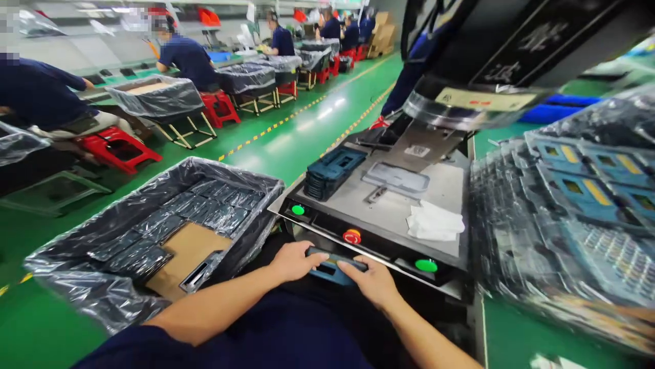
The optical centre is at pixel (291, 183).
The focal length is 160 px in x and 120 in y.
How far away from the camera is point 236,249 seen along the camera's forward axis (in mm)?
488

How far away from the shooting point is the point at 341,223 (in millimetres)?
398

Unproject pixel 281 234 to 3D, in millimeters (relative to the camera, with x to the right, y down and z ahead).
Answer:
(-37, 258, 610)

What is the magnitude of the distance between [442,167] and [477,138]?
15.83 inches

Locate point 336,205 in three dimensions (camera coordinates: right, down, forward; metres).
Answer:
(0.116, 0.073, 0.410)

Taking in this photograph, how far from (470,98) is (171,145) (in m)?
2.454

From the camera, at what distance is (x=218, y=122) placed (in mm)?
2142

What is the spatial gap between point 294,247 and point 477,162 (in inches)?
26.21

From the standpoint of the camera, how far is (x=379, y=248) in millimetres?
369

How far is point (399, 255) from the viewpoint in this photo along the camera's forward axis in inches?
14.06

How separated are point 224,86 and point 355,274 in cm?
250.0

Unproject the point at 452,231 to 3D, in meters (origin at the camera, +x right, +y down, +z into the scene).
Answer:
(0.351, 0.140, 0.349)

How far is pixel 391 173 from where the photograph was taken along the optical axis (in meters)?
0.448

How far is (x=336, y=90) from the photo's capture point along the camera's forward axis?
9.744ft

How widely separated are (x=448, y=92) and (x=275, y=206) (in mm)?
453

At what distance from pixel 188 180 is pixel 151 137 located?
1.894 m

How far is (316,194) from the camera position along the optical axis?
1.285ft

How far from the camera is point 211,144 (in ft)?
6.469
